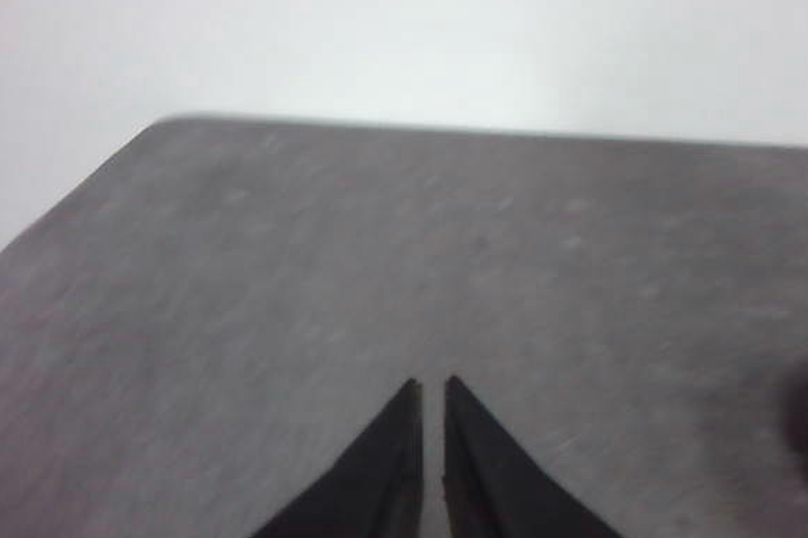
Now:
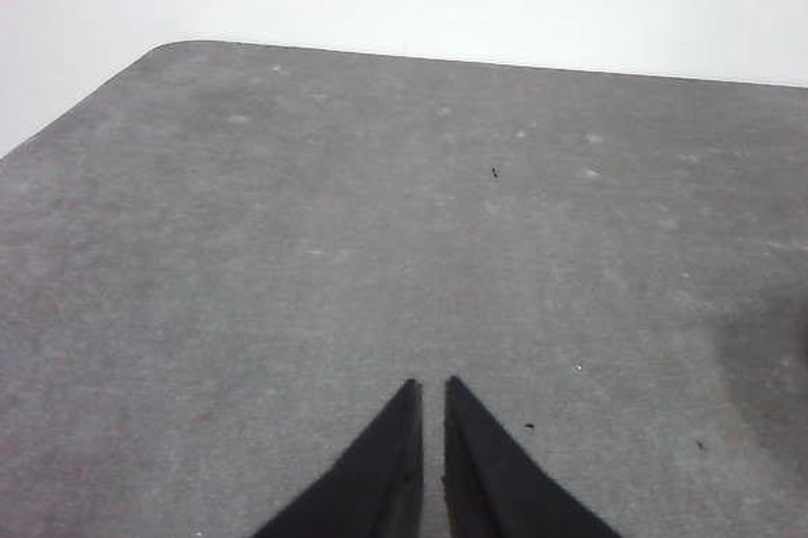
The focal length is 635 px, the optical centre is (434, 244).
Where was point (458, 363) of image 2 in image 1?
hidden
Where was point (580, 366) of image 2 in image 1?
[566, 444]
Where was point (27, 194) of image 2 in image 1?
[32, 280]
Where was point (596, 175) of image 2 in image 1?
[578, 243]
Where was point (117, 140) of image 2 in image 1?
[117, 222]
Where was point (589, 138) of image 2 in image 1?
[571, 205]
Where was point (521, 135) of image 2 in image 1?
[505, 203]
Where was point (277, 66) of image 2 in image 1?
[270, 139]
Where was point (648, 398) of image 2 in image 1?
[632, 476]
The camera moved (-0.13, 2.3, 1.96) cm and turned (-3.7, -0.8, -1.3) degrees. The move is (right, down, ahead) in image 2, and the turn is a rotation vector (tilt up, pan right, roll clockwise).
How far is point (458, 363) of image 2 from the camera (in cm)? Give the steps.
Same point in image 1: hidden, so can't triangulate
Depth ≈ 30.3 cm
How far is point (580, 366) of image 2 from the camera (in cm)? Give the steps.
Same point in image 1: (566, 444)
Lens distortion: small
With the camera's turn undone = (566, 444) rotated by (3.7, 0.8, 1.3) degrees = (569, 403)
Shift in y = 403 - 366 = 37 px
Pixels from centre = 403 - 244 = 159 px
Depth = (focal length × move down - pixels from centre × move ahead) / shift = (635 × 2.3 - 159 × 1.96) / 37 = (1460.5 - 311.64) / 37 = 1148.86 / 37 = 31.1 cm
